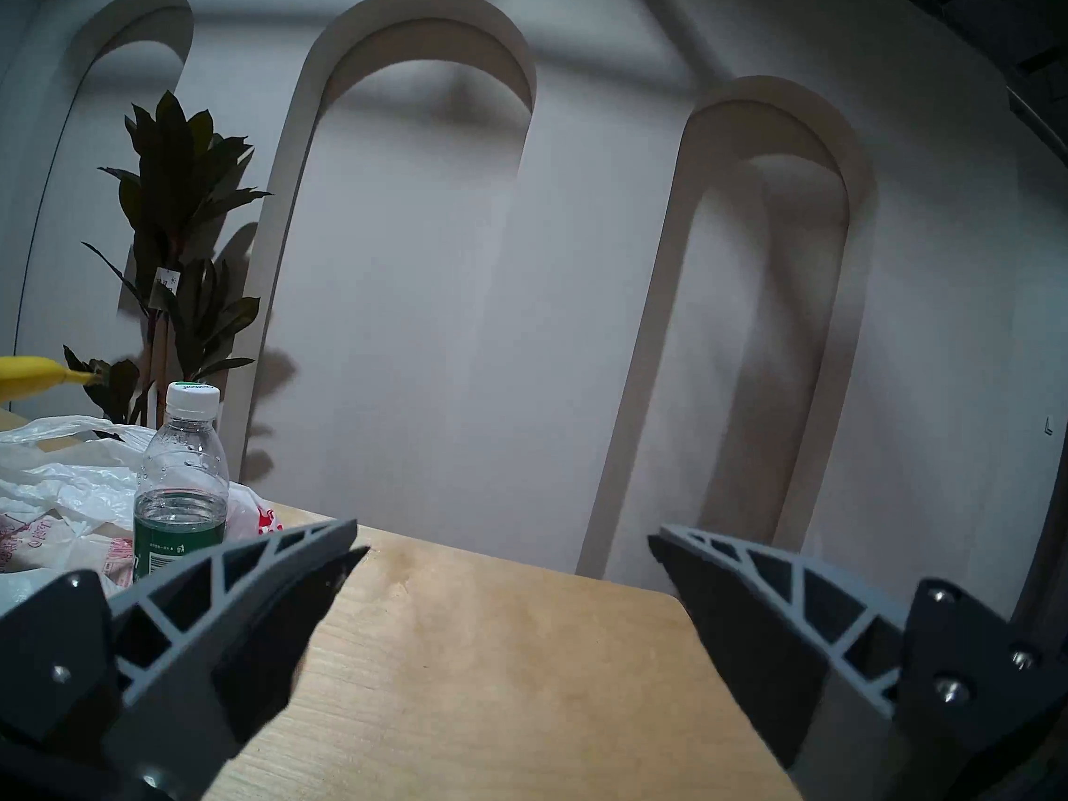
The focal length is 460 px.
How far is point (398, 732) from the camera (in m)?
0.27
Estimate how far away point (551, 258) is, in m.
1.47
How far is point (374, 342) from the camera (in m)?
1.66
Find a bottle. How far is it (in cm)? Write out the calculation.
Position in the image: (182, 498)
Endpoints: (138, 480), (228, 482)
Size in the image = sqrt((228 - 138)^2 + (482 - 480)^2) = 90 px
True size: about 5.7 cm
Depth = focal length * true size / size in the image = 460 * 5.7 / 90 = 29.1 cm
